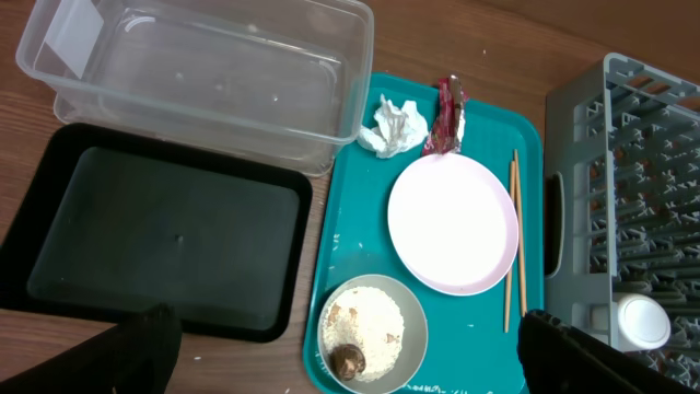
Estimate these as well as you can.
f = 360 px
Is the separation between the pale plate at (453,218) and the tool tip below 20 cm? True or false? false
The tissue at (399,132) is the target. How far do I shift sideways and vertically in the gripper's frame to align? right by 6.2 cm / down by 5.4 cm
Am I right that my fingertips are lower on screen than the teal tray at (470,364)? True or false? false
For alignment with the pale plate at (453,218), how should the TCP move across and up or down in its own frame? right by 13.7 cm / down by 16.2 cm
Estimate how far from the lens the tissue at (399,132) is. 45.7 cm
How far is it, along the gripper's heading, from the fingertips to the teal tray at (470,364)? 22.6 cm
